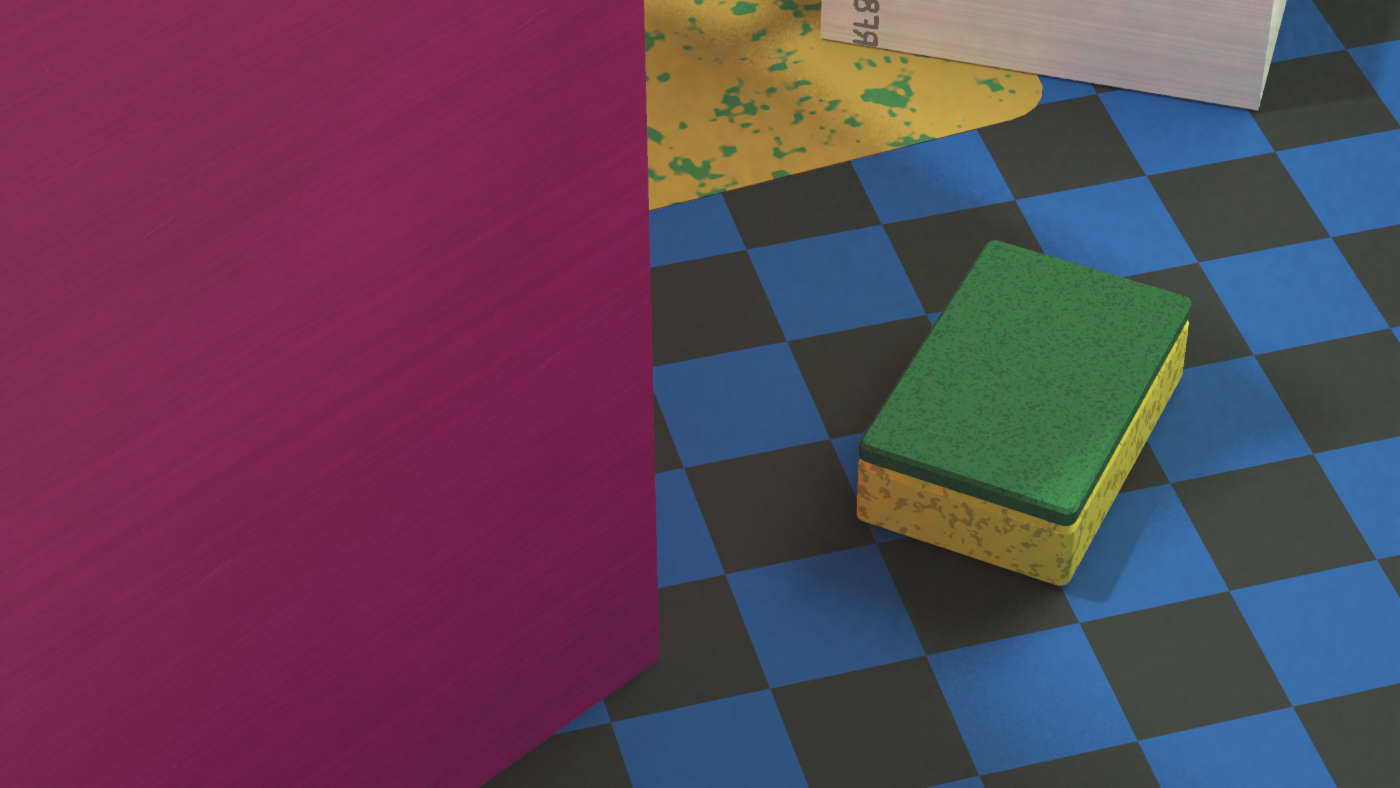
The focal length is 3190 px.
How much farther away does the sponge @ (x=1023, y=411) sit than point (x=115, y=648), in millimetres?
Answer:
171 mm
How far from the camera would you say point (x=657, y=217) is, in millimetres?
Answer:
889 mm
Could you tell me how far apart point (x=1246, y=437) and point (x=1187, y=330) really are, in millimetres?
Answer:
31 mm
